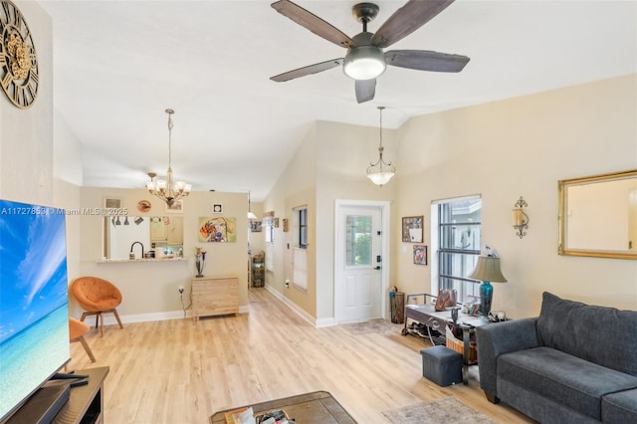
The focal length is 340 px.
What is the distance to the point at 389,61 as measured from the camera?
2.26 m

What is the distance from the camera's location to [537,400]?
253cm

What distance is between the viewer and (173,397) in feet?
9.98

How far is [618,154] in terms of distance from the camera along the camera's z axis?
2.92 meters

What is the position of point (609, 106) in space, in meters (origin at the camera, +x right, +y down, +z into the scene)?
(2.58, -0.93, 2.98)

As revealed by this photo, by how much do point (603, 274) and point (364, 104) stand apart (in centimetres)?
324

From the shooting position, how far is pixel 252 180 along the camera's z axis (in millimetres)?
7570

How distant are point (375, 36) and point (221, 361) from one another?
364 centimetres

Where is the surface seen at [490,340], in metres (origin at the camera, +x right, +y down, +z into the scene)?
(1.50, 1.13, 2.95)

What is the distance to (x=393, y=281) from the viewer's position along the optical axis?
5.70 meters

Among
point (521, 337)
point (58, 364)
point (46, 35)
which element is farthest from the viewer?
point (521, 337)

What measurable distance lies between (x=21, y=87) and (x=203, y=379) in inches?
113

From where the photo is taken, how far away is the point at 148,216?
225 inches

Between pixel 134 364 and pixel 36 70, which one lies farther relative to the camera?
pixel 134 364

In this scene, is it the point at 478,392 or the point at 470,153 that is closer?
the point at 478,392

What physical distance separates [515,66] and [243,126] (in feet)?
12.2

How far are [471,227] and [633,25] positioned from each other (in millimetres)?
2717

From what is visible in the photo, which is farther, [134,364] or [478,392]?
[134,364]

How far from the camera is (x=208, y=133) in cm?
540

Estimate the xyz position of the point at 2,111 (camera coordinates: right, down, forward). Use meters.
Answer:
(-1.66, -0.52, 1.77)

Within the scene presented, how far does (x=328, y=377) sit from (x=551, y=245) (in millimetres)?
2641

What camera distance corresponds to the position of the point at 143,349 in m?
4.23

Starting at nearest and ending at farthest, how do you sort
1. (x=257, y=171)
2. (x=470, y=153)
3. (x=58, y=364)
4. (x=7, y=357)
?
1. (x=7, y=357)
2. (x=58, y=364)
3. (x=470, y=153)
4. (x=257, y=171)
